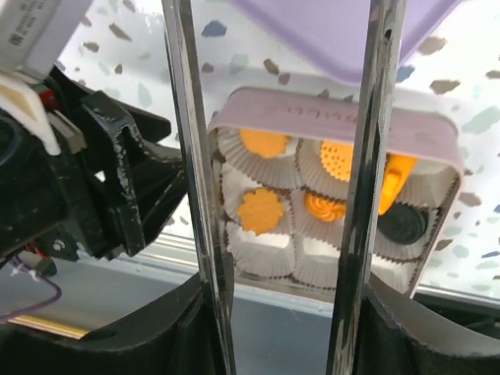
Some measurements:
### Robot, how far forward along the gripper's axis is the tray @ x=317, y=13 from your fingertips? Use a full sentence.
In the pointing direction, the distance still to close between the jaws and the tray @ x=317, y=13 is 18.0 centimetres.

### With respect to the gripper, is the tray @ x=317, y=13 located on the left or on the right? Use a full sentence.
The tray @ x=317, y=13 is positioned to the gripper's right.

